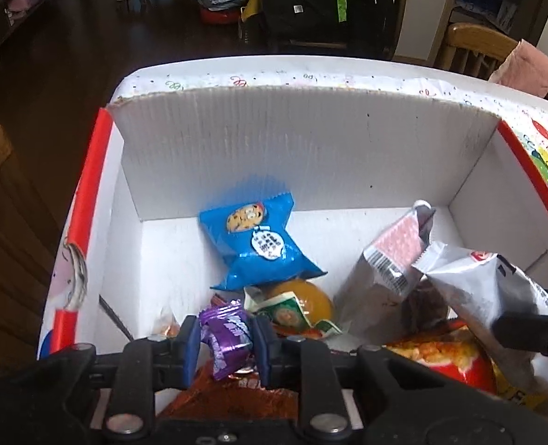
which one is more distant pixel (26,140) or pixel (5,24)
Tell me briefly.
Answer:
I think pixel (5,24).
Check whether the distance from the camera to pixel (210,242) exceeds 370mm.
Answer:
nope
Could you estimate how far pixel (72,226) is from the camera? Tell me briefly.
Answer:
Maybe 121mm.
